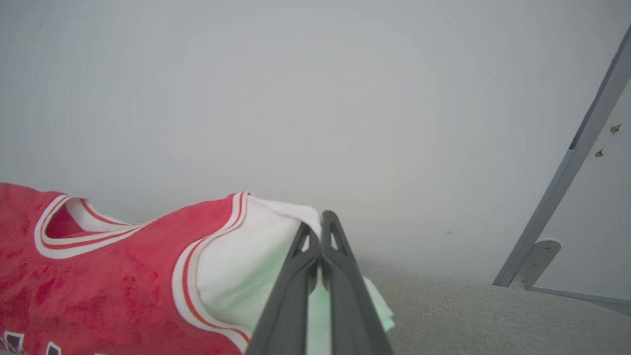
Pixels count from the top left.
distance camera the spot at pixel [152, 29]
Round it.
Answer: Approx. 33 centimetres
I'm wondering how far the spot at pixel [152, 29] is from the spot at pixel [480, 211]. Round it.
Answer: Approx. 55 centimetres
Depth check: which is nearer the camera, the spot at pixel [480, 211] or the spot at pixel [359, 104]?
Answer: The spot at pixel [359, 104]
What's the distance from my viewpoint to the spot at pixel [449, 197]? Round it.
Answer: Approx. 37 centimetres
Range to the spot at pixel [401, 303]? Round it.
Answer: Approx. 30 centimetres
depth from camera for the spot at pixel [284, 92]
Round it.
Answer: Approx. 34 centimetres
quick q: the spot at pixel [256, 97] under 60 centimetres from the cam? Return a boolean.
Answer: True
